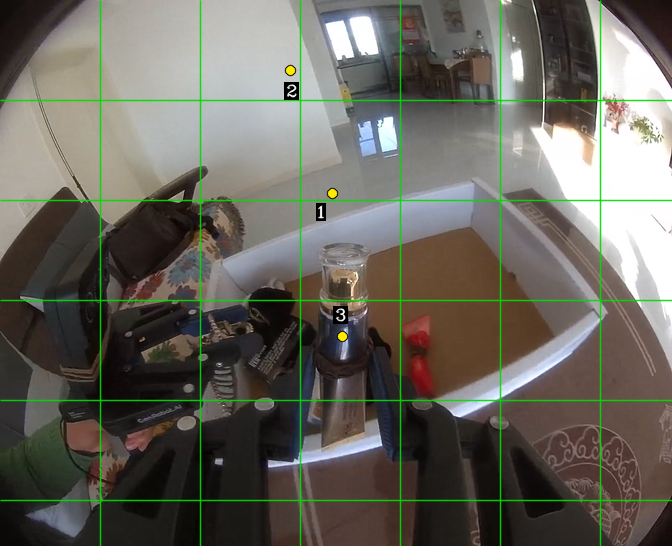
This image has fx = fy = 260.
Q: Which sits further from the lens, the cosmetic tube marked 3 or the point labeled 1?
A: the point labeled 1
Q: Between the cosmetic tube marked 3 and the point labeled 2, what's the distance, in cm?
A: approximately 198.8 cm
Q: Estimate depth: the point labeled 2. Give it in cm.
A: approximately 130.9 cm
